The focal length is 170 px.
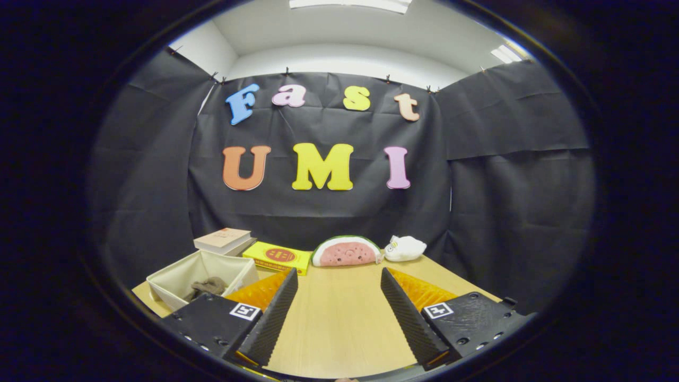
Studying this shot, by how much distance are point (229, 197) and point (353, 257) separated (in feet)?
2.793

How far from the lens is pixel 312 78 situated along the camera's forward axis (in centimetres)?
98.3

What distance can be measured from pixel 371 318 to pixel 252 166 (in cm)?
106.9

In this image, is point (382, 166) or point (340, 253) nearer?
point (340, 253)

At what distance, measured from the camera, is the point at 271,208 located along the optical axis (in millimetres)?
951

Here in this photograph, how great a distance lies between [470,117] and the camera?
84.4 cm

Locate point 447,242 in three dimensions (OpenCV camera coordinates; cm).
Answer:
(78.4, 42.1, 107.4)

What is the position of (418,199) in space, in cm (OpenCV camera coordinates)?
(49.3, 4.6, 106.3)

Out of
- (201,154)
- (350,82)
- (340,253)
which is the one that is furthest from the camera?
(350,82)

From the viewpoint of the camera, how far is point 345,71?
3.357 feet

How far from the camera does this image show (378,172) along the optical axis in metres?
1.027

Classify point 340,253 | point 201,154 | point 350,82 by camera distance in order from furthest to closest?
1. point 350,82
2. point 201,154
3. point 340,253

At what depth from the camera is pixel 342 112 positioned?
1.014 meters

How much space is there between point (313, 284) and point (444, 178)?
1127mm

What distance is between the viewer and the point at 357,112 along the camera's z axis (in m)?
1.022

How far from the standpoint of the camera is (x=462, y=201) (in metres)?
0.983

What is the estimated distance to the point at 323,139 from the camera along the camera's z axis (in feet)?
3.279

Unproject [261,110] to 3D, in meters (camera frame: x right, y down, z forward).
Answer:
(-0.589, -0.678, 0.962)

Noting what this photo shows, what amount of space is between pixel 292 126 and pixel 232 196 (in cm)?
64.3

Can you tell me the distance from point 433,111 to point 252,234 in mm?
1691

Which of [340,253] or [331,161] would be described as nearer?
[340,253]

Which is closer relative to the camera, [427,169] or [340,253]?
[340,253]

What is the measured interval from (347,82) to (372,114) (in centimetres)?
37.5
